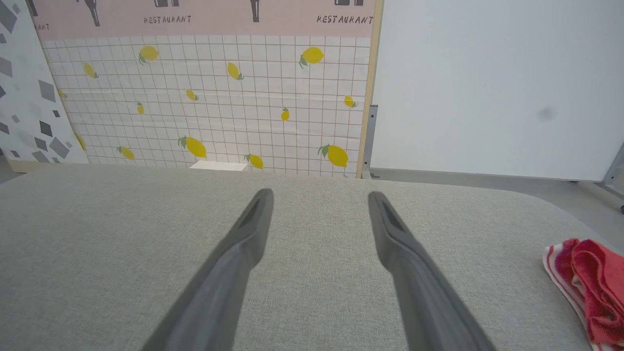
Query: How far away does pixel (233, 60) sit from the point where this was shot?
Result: 744 millimetres.
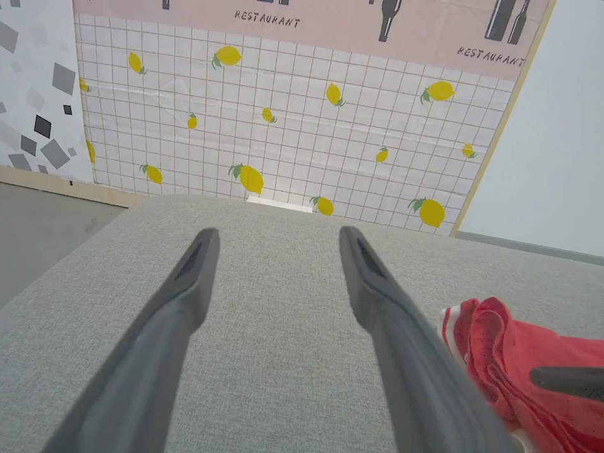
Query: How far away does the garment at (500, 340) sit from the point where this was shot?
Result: 224 millimetres.
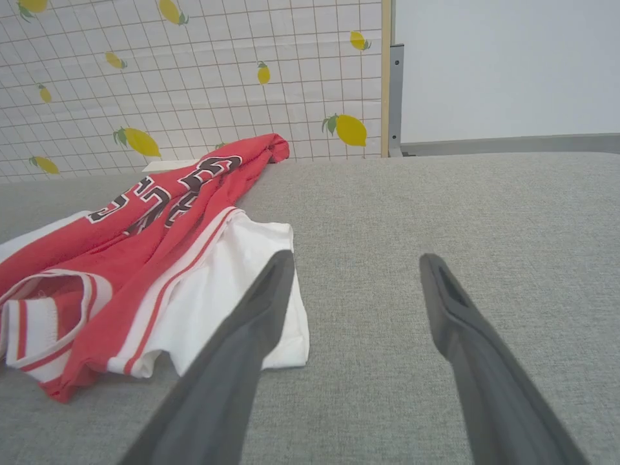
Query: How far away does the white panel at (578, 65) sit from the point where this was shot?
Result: 730 millimetres.
